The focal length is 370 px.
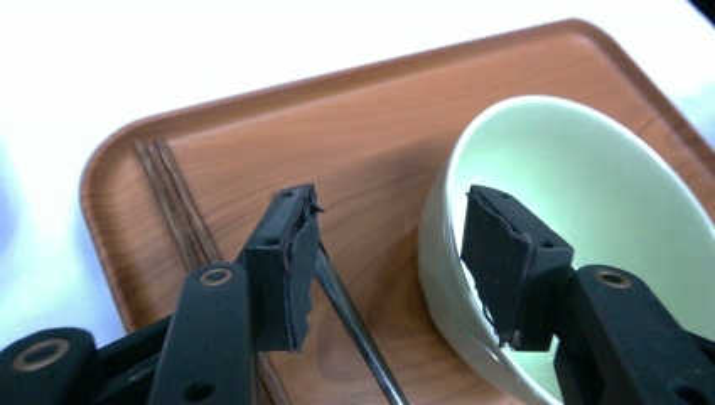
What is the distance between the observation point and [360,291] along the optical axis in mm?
156

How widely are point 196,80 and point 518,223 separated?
165mm

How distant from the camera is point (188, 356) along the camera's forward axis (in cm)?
5.3

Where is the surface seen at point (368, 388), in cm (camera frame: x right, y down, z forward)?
(0.5, 7.2, 14.1)

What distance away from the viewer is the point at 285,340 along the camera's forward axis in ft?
0.260

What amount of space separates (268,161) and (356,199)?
0.045 meters

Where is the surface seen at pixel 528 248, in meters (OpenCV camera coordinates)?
(0.035, 0.010, 0.074)

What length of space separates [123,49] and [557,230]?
0.230 m

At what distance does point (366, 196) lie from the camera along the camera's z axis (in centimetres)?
17.7

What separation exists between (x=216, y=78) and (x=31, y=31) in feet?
0.266

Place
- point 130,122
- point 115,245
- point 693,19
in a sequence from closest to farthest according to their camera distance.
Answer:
point 115,245 → point 130,122 → point 693,19

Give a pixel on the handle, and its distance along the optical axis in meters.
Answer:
(354, 323), 0.149 meters

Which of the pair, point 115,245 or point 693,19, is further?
point 693,19

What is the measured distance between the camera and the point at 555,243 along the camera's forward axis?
0.242 feet

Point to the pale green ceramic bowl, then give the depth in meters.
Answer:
[592, 210], 0.169 meters

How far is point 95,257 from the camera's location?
13.7 centimetres

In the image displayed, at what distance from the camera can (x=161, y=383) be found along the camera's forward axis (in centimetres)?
4.8

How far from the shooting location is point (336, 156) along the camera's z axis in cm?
18.2

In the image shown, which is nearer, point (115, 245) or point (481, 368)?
point (481, 368)
